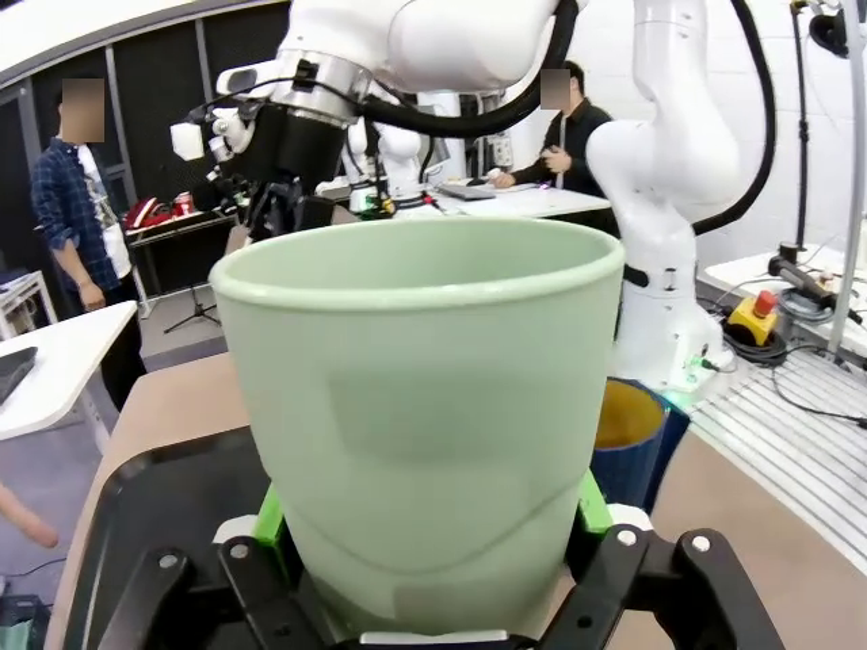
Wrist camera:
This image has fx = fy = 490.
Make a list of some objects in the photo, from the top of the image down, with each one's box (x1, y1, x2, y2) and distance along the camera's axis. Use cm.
1. black laptop: [436, 184, 497, 202], 225.5 cm
2. black laptop: [0, 347, 37, 405], 73.0 cm
3. blue mug: [591, 379, 691, 513], 28.5 cm
4. black tray: [62, 428, 270, 650], 40.9 cm

